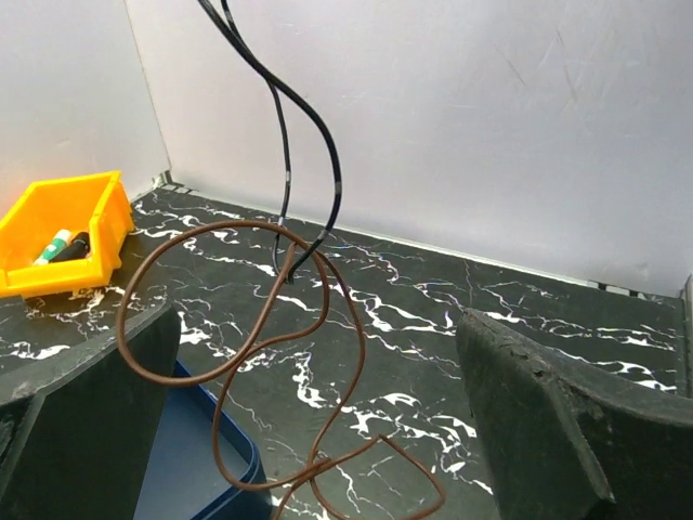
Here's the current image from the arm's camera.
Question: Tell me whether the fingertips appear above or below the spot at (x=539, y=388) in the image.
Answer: Above

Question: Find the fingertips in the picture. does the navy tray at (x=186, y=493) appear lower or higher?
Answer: Lower

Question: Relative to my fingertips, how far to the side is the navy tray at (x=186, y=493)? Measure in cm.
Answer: Left: 9.3 cm

